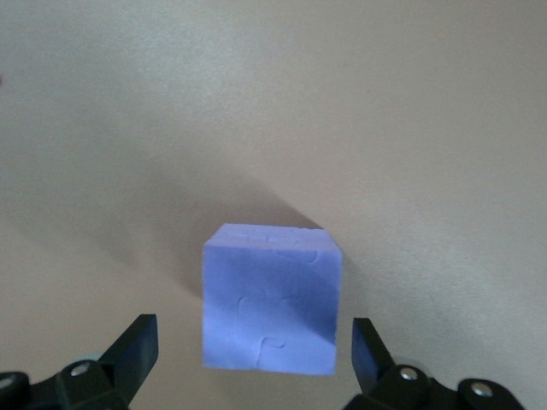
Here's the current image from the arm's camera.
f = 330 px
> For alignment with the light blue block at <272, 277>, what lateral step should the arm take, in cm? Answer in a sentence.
The side offset from the fingertips to the light blue block at <272, 277> works out to 0.9 centimetres right.
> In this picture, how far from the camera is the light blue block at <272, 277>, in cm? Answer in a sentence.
The light blue block at <272, 277> sits 14.3 centimetres from the camera.
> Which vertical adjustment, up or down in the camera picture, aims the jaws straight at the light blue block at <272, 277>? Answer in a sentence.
Pointing the TCP at the light blue block at <272, 277> means moving it in the image up.
